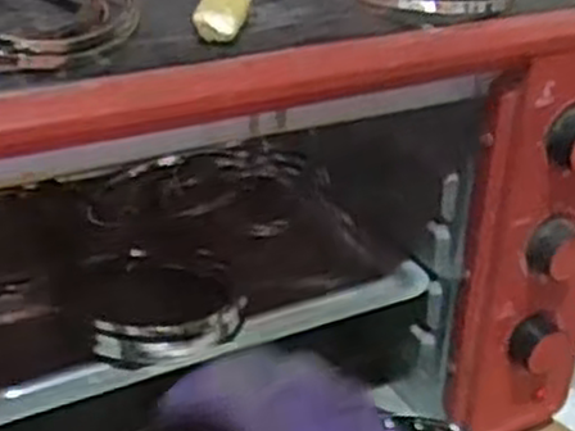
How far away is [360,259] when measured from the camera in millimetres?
657

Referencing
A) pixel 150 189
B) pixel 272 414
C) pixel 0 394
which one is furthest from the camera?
pixel 150 189

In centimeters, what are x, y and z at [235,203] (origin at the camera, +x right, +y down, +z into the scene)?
(-3.8, -0.9, 70.3)

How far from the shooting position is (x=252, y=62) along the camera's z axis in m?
0.445

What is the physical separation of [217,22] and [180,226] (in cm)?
25.6

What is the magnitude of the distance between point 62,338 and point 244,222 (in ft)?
0.529

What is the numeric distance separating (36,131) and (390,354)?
1.219ft

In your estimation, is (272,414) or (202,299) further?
(202,299)

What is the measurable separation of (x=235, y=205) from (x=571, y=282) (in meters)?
0.244

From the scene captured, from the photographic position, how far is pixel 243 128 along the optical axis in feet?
1.590

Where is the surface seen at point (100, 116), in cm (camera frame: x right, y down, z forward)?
(-8.1, -4.3, 42.4)

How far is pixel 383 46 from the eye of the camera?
466mm

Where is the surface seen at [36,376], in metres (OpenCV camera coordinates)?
(-0.145, 0.093, 0.566)

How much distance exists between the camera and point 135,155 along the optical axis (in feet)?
1.501

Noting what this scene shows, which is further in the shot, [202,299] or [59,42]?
[202,299]

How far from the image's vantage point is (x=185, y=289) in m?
0.620

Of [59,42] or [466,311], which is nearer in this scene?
[59,42]

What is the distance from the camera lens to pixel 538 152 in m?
0.544

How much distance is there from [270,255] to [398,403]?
0.145 meters

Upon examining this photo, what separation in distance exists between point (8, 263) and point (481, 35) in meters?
0.346

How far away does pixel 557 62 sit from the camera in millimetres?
517

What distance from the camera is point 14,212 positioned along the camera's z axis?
68.7 cm

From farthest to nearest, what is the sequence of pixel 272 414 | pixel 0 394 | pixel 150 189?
pixel 150 189
pixel 0 394
pixel 272 414
